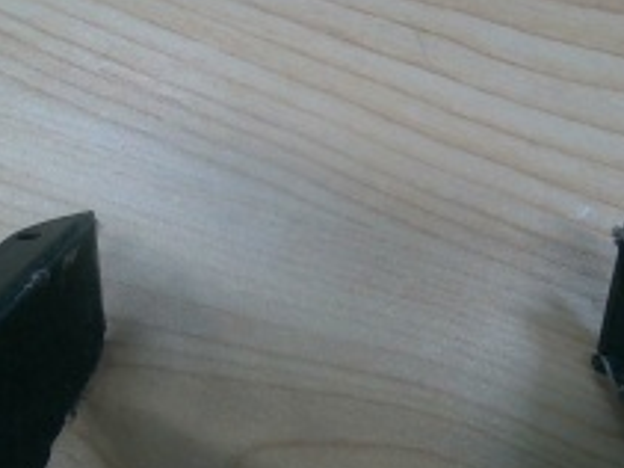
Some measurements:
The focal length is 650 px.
depth diff the surface at (450, 128) - the surface at (371, 389) ... 2.3 centimetres
depth diff the surface at (332, 39) - the surface at (93, 342) ... 3.7 centimetres
Euclidean distance the surface at (371, 389) to the surface at (190, 353) ... 2.9 centimetres
sensor-to-surface at (190, 353) distance ... 10.3 centimetres
viewer distance to the surface at (510, 312) ... 10.8 centimetres
the surface at (187, 336) range from camera ... 10.4 centimetres
